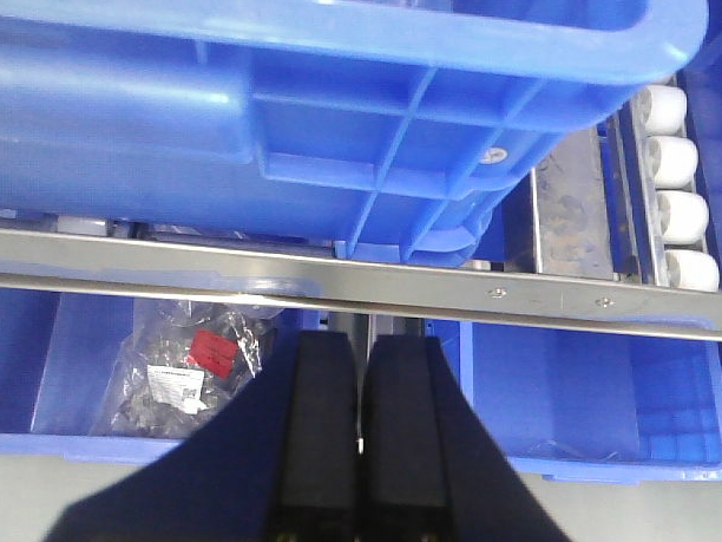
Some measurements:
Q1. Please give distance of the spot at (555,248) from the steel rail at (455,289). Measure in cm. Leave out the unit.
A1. 5.0

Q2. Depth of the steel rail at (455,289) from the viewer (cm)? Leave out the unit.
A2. 29.3

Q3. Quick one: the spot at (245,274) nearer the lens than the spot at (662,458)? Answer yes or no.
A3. yes

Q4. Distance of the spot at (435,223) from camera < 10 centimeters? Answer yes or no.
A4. no

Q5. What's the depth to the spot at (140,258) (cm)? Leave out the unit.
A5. 28.3

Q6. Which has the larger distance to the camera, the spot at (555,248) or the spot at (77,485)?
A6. spot at (77,485)

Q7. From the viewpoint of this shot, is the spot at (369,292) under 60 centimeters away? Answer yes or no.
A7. yes

